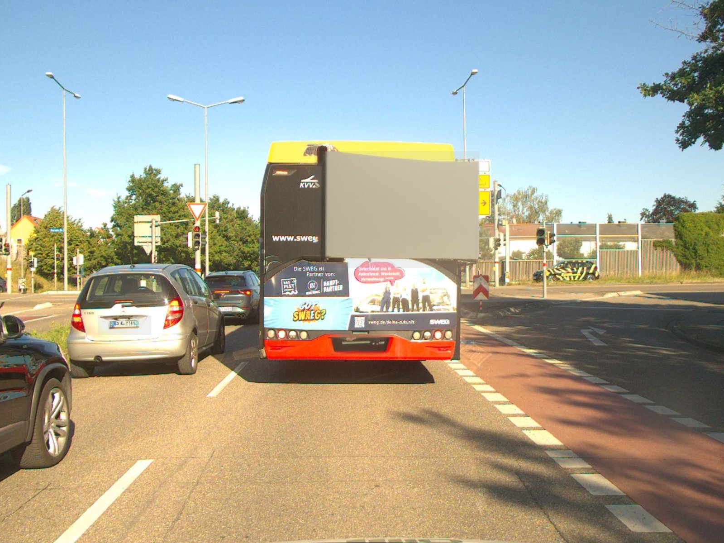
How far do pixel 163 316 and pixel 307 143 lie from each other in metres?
3.52

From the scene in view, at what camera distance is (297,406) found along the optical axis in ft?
26.9

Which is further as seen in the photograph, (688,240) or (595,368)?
(688,240)

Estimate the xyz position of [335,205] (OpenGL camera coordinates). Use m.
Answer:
(-0.32, 0.78, -9.04)

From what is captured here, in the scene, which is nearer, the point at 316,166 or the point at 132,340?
the point at 316,166

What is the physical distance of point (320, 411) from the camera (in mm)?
7819

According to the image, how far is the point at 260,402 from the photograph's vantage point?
27.2 ft

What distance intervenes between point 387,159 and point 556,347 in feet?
23.1

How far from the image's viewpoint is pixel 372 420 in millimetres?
7264

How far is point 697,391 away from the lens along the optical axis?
31.1 ft

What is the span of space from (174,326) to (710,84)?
980cm

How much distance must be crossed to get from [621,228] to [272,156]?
6181 centimetres

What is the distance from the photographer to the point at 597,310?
25.2m

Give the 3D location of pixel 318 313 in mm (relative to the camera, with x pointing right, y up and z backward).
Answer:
(-532, -499, -9022)

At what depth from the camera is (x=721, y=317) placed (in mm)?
20166

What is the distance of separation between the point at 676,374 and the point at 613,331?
7.33 meters

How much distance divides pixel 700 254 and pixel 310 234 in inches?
2519

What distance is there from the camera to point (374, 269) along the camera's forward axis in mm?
9149

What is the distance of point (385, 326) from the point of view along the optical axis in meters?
9.03

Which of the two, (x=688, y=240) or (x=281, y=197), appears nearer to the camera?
(x=281, y=197)

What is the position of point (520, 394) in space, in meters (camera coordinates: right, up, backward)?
(1.96, -1.44, -9.03)

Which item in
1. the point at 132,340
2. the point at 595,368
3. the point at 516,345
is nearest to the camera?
the point at 132,340

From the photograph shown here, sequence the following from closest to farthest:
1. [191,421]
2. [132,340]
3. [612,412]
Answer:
[191,421] → [612,412] → [132,340]
